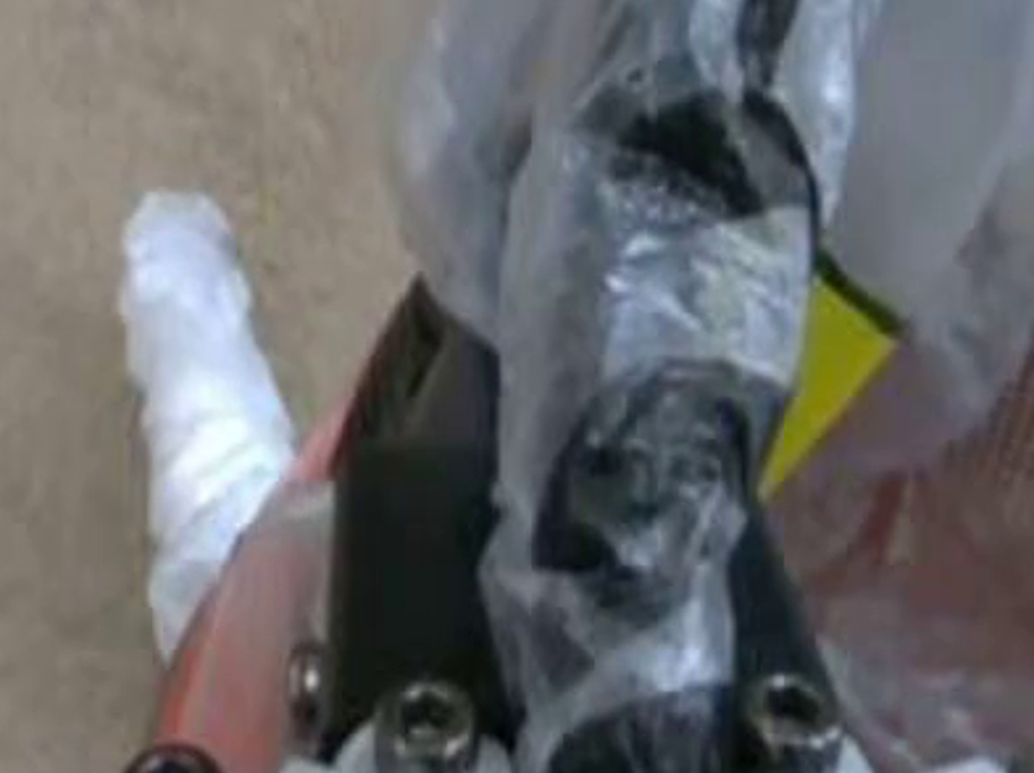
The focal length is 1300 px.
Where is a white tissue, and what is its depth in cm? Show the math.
Position in the image: (209, 393)
Edges: (141, 427), (288, 412)
Apparent span = sqrt((288 - 141)^2 + (427 - 412)^2) = 148 px
True span: about 4.9 cm
Depth = focal length * true span / apparent span = 1300 * 4.9 / 148 = 43.0 cm
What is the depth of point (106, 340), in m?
0.48
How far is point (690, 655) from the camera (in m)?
0.10
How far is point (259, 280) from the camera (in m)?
0.51
